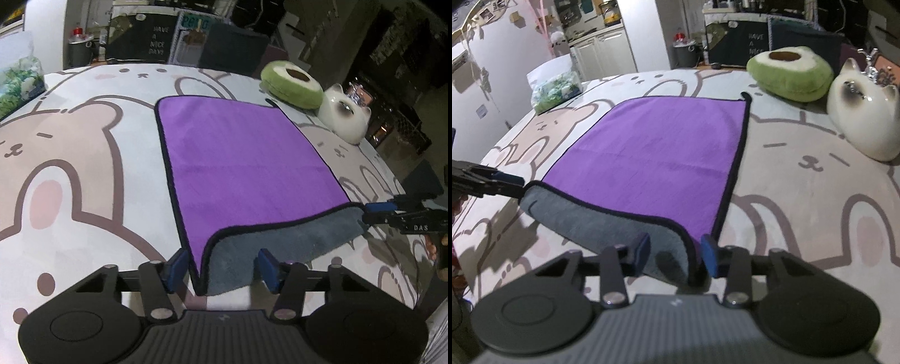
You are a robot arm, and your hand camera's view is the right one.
The picture puts point [584, 86] at a depth of 0.640 meters.
The picture puts point [633, 155] at a depth of 0.295 meters.
The picture puts point [714, 130] at a depth of 0.301 meters.
The picture puts the green avocado cushion at [790, 75] at a depth of 0.277 meters.
The picture puts point [512, 249] at a depth of 0.227 meters.
